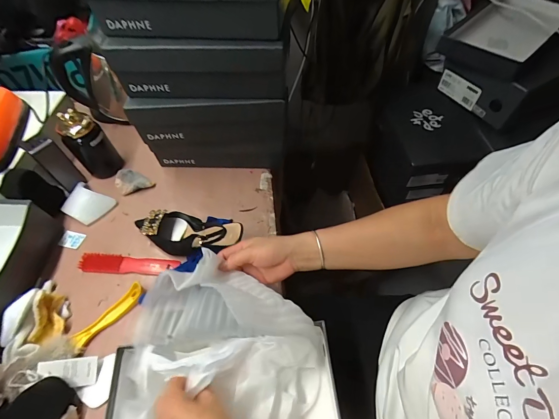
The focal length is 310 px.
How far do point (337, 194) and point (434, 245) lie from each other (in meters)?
0.90

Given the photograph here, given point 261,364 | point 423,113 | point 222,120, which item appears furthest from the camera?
point 423,113

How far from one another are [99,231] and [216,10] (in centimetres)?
47.9

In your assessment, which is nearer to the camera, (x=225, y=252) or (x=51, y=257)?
(x=225, y=252)

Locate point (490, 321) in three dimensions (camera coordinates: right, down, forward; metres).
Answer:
(0.168, 0.089, 0.245)

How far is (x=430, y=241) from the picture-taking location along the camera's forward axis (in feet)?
1.34

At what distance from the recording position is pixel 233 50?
483 millimetres

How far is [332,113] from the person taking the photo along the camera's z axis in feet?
3.27

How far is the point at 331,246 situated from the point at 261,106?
0.29 meters

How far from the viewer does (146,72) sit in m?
0.53

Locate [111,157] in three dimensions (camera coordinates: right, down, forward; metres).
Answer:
(-0.379, -0.119, 0.698)

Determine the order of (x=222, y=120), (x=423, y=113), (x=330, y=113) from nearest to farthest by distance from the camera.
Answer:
(x=222, y=120), (x=423, y=113), (x=330, y=113)

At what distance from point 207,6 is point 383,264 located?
449 millimetres

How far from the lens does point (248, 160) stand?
69.2 centimetres

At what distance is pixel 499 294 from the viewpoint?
247mm

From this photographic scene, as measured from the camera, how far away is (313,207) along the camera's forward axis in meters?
1.30

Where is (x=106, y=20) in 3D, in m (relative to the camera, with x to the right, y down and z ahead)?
(-0.270, -0.295, 0.482)

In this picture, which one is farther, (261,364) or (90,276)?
(90,276)

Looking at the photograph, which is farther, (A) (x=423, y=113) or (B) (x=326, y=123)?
(B) (x=326, y=123)

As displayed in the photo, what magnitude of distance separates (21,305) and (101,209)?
8.77 inches

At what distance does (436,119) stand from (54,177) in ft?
3.05

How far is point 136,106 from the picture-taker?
22.39 inches

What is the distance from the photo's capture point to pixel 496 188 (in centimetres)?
29.2
